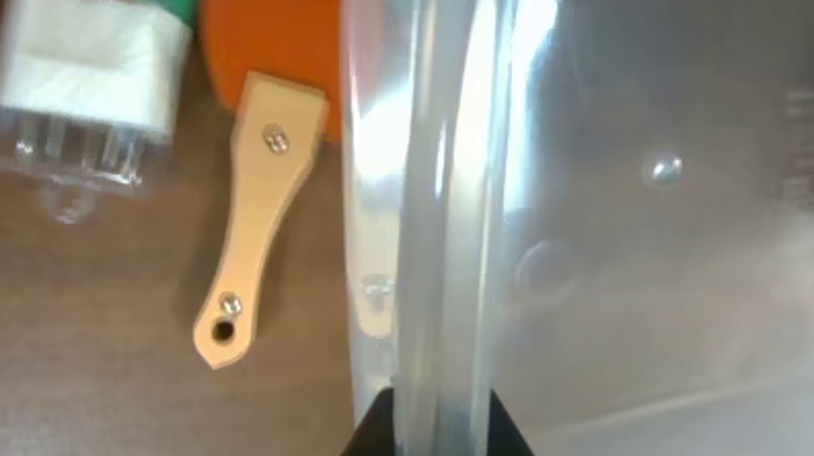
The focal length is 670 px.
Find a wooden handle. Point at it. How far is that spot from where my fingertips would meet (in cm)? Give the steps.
Where the fingertips would meet: at (437, 421), depth ≈ 9.5 cm
Wooden handle: at (284, 107), depth ≈ 28.9 cm
Forward = object depth − fingertip depth = 28.9 − 9.5 = 19.4 cm
Right of the fingertips ≈ -6.8 cm
Down from the fingertips ≈ -6.7 cm
Distance = √(forward² + right² + down²) = √(19.4² + (-6.8)² + (-6.7)²) = 21.6 cm
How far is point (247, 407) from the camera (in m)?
0.31
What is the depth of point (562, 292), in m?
0.32
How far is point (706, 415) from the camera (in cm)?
32.4
